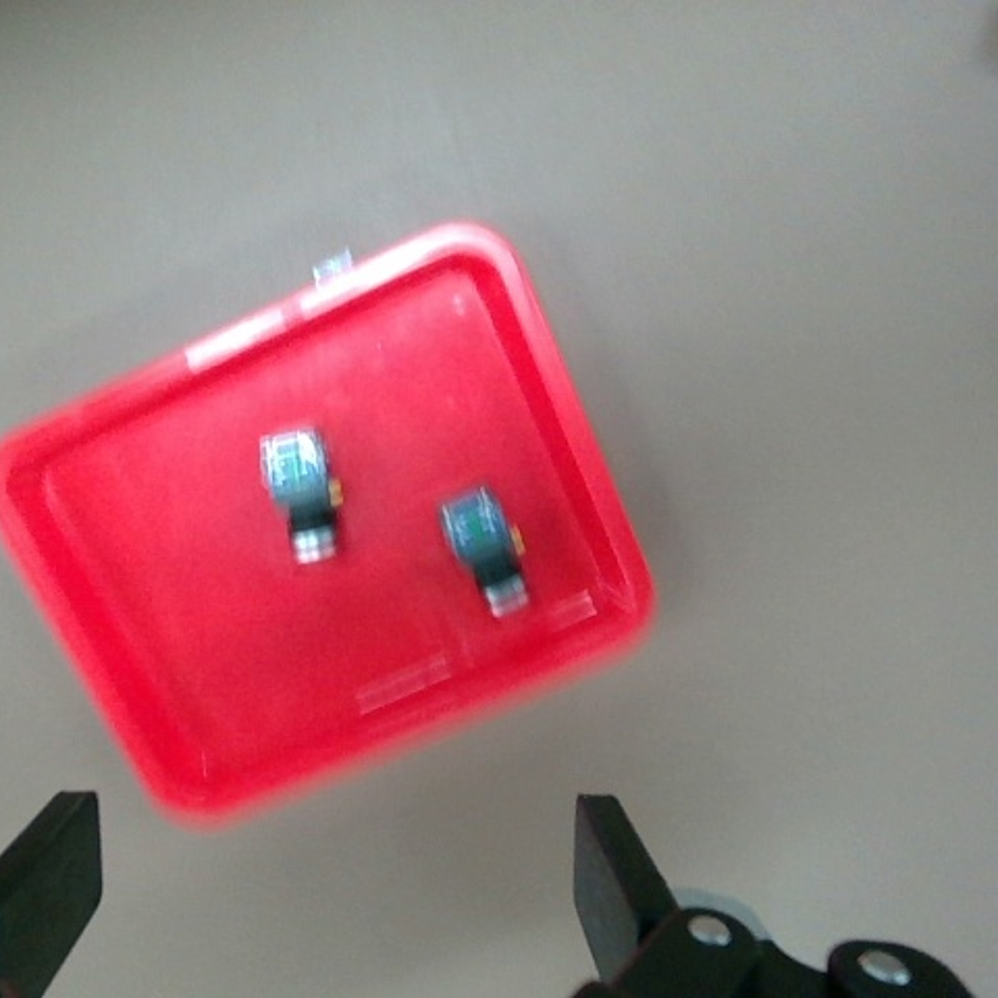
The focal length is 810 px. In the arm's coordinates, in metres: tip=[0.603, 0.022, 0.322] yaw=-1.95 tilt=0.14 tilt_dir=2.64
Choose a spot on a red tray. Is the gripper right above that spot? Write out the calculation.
Red tray: at (136, 624)
Where the gripper would land: (383, 487)
Error right in the image ≈ -0.156 m
Error up in the image ≈ -0.085 m
Image right, in the arm's axes = (cos(yaw), sin(yaw)) = (cos(-1.95), sin(-1.95)) = (-0.370, -0.929)
Image up, in the arm's axes = (-sin(yaw), cos(yaw)) = (0.929, -0.370)
Move = error right * image right + error up * image up = -0.156 * (-0.370, -0.929) + (-0.085) * (0.929, -0.370) = (-0.021, 0.176) m
Goal = tip + move = (0.603, 0.022) + (-0.021, 0.176) = (0.582, 0.198) m
Distance to move = sqrt((-0.021)^2 + 0.176^2) = 0.177 m
Lined up (within 0.02 m)? 0.177 >= 0.02, so no
